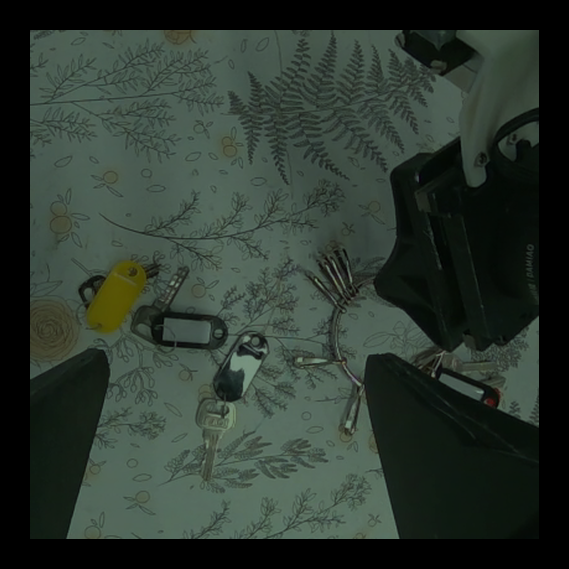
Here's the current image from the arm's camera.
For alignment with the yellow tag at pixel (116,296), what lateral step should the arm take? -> 75 millimeters left
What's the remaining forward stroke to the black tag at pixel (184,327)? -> 101 millimeters
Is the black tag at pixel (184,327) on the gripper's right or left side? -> left
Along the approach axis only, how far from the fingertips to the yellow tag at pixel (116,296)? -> 110 millimeters
